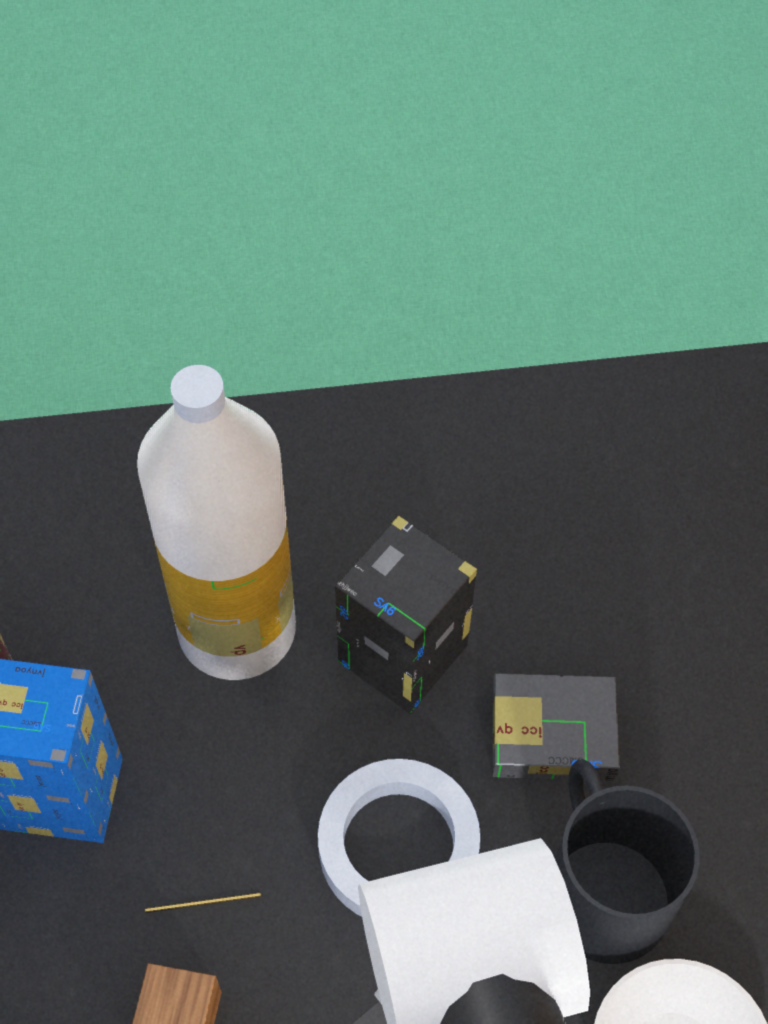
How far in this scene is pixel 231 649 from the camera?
1.10 m

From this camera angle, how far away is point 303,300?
216.5cm

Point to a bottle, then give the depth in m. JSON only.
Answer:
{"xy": [220, 528], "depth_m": 0.959}

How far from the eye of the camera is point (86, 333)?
2134 millimetres

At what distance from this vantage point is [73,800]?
1.02 m

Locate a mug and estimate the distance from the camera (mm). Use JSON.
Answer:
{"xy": [624, 865], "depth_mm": 1078}

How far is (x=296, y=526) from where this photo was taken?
121.5cm

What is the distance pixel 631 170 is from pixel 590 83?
0.18 m

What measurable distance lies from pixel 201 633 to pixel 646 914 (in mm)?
354

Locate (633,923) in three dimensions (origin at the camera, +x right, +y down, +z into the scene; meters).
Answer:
(0.153, 0.252, 0.964)

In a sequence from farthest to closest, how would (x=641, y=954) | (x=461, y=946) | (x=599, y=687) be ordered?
(x=599, y=687)
(x=641, y=954)
(x=461, y=946)

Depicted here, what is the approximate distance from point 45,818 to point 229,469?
0.963ft

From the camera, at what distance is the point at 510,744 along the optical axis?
1.10 metres

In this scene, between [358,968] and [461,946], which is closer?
[461,946]

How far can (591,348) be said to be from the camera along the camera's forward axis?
2.13m

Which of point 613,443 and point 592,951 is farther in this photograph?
point 613,443

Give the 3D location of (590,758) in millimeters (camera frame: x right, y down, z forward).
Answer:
(143, 171, 1094)

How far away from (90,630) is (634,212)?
52.27 inches

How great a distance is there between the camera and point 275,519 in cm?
99.7
